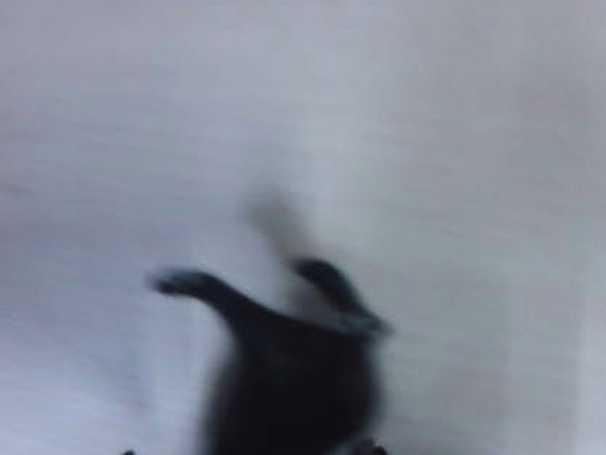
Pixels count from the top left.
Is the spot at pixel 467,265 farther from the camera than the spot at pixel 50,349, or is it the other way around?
the spot at pixel 50,349
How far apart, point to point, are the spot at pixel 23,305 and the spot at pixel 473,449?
80 mm
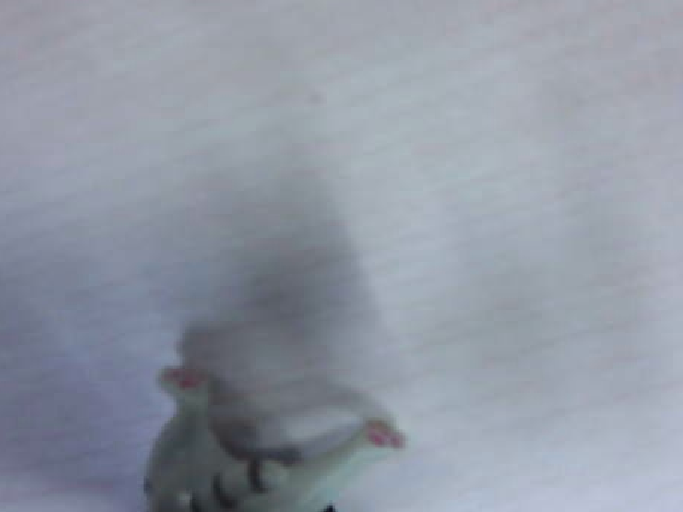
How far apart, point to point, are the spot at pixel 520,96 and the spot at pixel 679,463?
55 mm
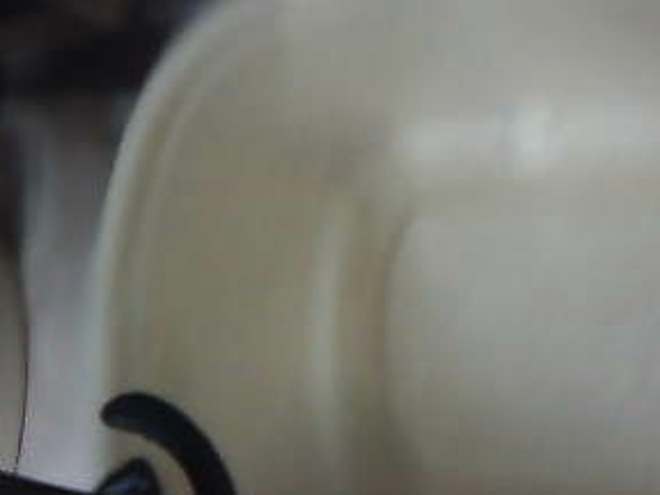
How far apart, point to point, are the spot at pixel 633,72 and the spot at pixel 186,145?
74 mm
